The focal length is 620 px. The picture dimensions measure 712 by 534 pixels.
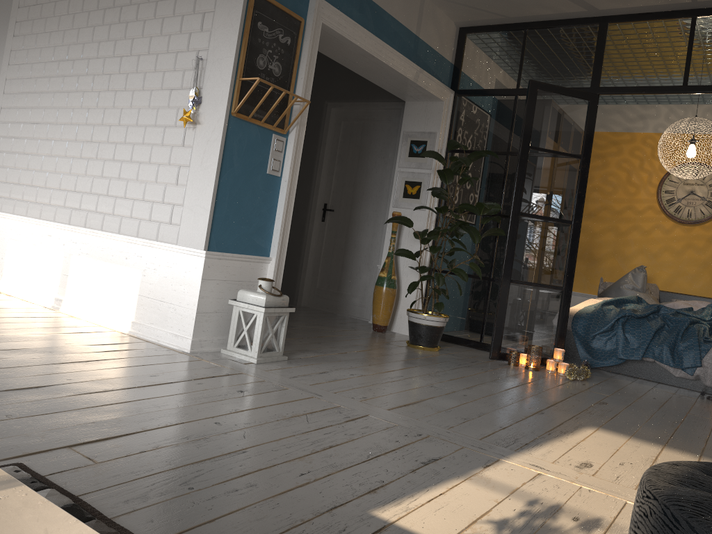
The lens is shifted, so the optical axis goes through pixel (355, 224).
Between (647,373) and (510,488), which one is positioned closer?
(510,488)

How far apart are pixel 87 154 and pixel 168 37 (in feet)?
3.42

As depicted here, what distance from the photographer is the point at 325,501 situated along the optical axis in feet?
5.93

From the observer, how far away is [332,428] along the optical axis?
8.27ft

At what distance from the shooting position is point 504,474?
2.28 metres

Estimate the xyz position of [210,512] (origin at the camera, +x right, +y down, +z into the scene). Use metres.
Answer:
(-0.39, 0.76, 1.63)

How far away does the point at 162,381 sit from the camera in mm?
2844

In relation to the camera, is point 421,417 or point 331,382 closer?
point 421,417

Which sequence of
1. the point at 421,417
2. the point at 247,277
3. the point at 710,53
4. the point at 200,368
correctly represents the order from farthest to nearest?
1. the point at 710,53
2. the point at 247,277
3. the point at 200,368
4. the point at 421,417

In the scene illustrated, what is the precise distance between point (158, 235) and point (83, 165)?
997 millimetres

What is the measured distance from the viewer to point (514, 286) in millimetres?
5022

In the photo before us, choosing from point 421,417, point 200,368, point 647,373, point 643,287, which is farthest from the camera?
point 643,287

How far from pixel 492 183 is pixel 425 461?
3.68 meters

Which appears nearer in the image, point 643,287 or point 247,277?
point 247,277

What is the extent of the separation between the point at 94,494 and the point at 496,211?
4.17 m

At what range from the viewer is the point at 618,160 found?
756 cm

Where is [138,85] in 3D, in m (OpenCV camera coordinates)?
(-1.44, -0.92, 4.06)

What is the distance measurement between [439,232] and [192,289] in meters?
2.31

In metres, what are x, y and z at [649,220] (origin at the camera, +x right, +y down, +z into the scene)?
(3.48, -0.06, 7.30)

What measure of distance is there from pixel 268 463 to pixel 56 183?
3259 millimetres

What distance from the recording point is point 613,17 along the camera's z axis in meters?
5.18

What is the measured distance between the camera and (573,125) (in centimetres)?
513

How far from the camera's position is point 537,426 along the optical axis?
3.07 metres
